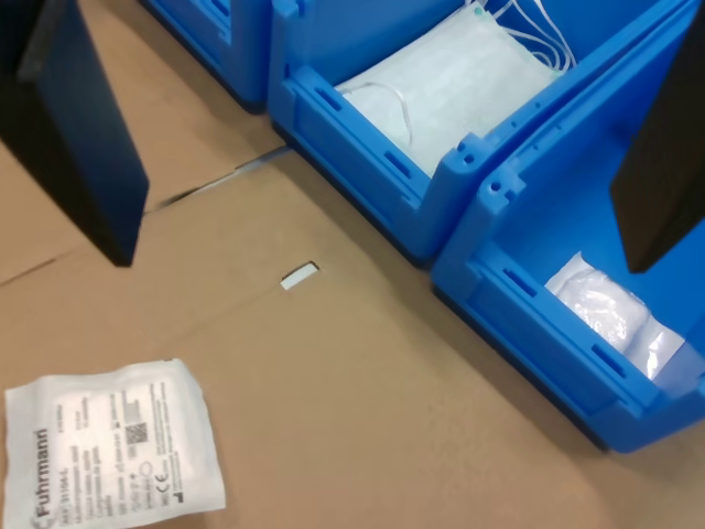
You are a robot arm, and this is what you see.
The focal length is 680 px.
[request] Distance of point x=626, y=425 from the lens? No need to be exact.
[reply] Point x=626, y=425 appears at a camera distance of 35 centimetres.
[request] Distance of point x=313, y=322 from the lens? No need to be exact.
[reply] Point x=313, y=322 appears at a camera distance of 38 centimetres.
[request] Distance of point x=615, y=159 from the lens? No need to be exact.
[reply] Point x=615, y=159 appears at a camera distance of 50 centimetres.
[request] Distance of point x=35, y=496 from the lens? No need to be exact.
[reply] Point x=35, y=496 appears at a camera distance of 27 centimetres.
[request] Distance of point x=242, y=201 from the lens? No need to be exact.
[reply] Point x=242, y=201 appears at a camera distance of 42 centimetres.
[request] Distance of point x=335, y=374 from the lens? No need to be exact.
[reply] Point x=335, y=374 appears at a camera distance of 37 centimetres.
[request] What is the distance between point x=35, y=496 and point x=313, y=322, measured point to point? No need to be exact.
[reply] A string stretched from point x=35, y=496 to point x=313, y=322 would measure 16 centimetres.
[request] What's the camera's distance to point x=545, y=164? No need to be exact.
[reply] The distance from the camera to point x=545, y=164 comes out to 38 centimetres.
